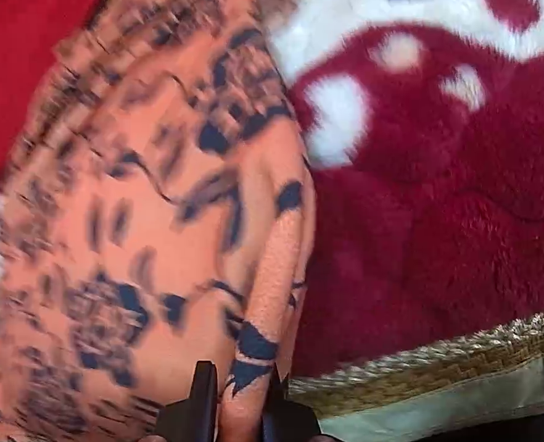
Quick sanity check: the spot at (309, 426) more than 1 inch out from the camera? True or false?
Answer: true
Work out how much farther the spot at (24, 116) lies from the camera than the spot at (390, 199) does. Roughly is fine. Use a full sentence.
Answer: The depth of the spot at (24, 116) minus the depth of the spot at (390, 199) comes out to 19 inches.
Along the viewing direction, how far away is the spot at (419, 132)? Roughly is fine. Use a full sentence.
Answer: From where the picture was taken, the spot at (419, 132) is about 5 inches away.
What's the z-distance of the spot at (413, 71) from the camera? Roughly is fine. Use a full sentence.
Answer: The z-distance from the camera to the spot at (413, 71) is 6 inches.
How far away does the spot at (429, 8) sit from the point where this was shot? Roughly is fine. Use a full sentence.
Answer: Looking through the camera, the spot at (429, 8) is about 6 inches away.
